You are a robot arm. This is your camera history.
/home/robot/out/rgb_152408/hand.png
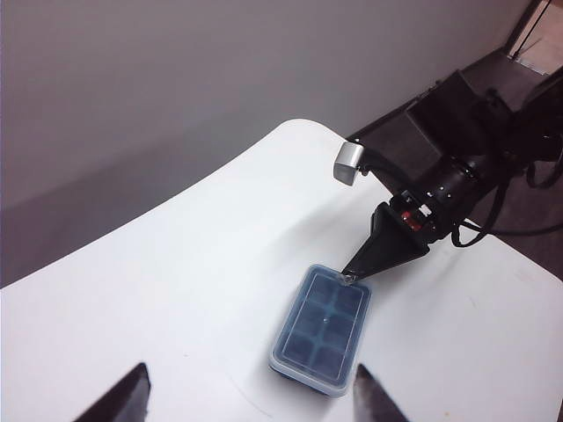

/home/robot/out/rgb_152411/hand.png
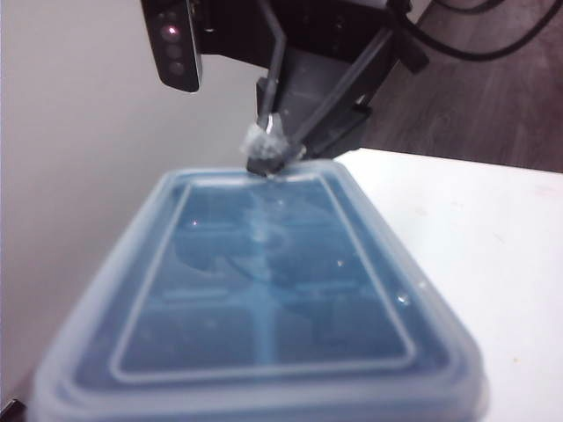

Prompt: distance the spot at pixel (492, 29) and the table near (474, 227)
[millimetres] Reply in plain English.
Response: 2255 millimetres or so.

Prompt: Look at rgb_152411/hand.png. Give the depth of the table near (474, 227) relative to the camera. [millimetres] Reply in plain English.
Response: The camera is 446 millimetres from the table near (474, 227).

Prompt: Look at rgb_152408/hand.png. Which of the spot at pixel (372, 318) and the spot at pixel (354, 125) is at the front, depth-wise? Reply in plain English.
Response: Going with the spot at pixel (372, 318).

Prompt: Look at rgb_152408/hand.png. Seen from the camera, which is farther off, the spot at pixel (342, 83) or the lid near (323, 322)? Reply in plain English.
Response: I think the spot at pixel (342, 83).

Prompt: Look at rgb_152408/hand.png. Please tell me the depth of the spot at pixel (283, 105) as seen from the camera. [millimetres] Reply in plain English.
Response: 1095 millimetres, roughly.

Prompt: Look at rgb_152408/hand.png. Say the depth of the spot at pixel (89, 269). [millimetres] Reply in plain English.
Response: Depth: 369 millimetres.

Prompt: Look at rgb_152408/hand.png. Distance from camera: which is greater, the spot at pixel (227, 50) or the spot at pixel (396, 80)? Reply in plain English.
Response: I'd go with the spot at pixel (396, 80).

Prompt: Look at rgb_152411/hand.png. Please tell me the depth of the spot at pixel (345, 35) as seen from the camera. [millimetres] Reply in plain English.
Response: Somewhere near 164 millimetres.

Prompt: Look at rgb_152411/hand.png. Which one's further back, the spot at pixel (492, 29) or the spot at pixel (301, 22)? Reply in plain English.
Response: The spot at pixel (492, 29) sits farther back.

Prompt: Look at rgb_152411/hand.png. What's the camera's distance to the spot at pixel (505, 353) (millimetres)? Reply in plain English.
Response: Depth: 342 millimetres.

